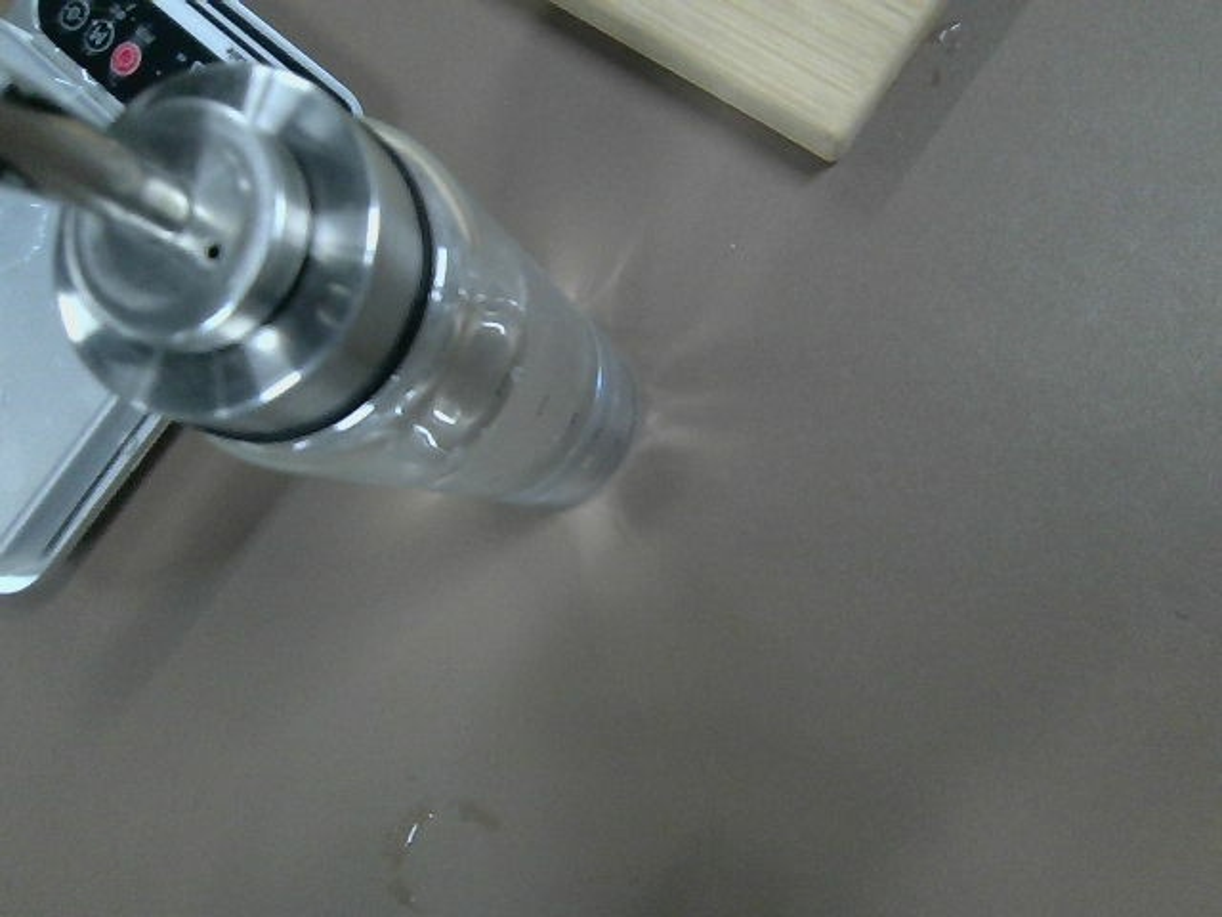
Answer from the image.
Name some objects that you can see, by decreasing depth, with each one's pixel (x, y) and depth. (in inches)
1. silver kitchen scale: [67, 444]; 10.8 in
2. wooden cutting board: [812, 71]; 10.1 in

